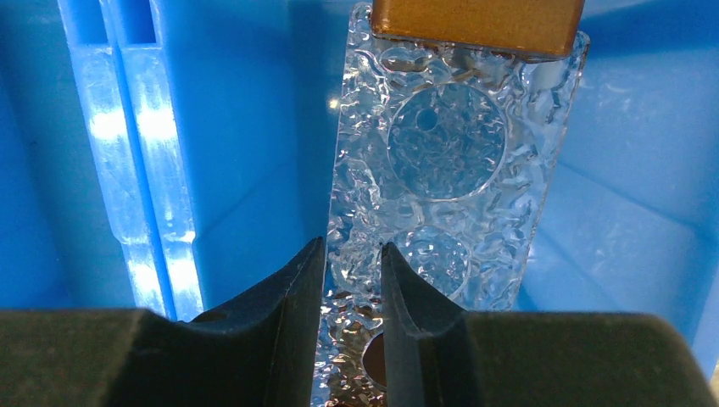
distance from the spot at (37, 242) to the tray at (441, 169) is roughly 232 mm
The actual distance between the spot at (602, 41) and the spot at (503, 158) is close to 55 mm.
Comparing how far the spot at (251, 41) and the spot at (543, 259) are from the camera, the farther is the spot at (543, 259).
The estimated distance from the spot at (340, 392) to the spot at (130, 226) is 108 mm.
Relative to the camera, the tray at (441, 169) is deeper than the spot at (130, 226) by 41 mm.
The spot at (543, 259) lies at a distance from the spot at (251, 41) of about 158 mm.
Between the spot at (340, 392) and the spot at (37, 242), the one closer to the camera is the spot at (340, 392).
